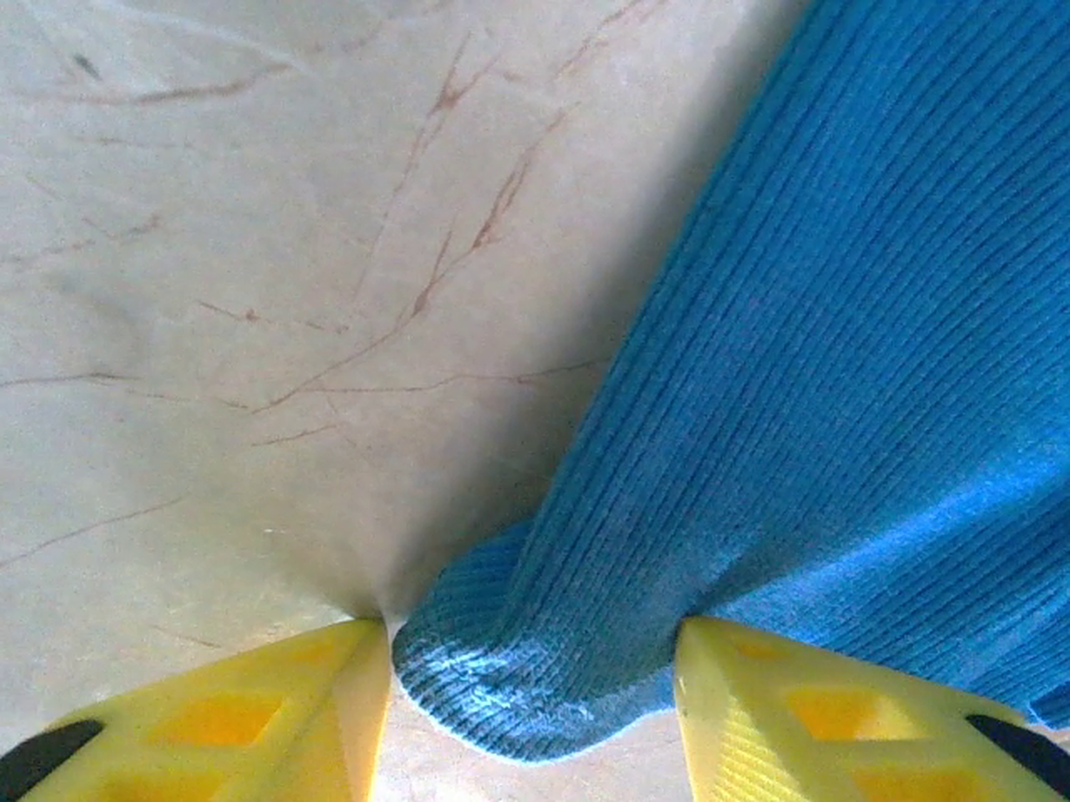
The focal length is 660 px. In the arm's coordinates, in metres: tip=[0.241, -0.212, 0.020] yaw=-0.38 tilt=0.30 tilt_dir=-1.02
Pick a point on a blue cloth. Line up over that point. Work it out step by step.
Blue cloth: at (838, 336)
Where the gripper would land: (531, 651)
Error right in the image ≈ 0.036 m
Error up in the image ≈ 0.045 m
Image right, in the arm's axes = (cos(yaw), sin(yaw)) = (cos(-0.38), sin(-0.38)) = (0.929, -0.371)
Image up, in the arm's axes = (-sin(yaw), cos(yaw)) = (0.371, 0.929)
Move = error right × image right + error up × image up = 0.036 × (0.929, -0.371) + 0.045 × (0.371, 0.929) = (0.050, 0.028) m
New position = tip + move = (0.241, -0.212) + (0.050, 0.028) = (0.291, -0.184) m
Length of the move = √(0.050² + 0.028²) = 0.057 m
Lined up before the move (within 0.02 m)? 0.057 ≥ 0.02, so no
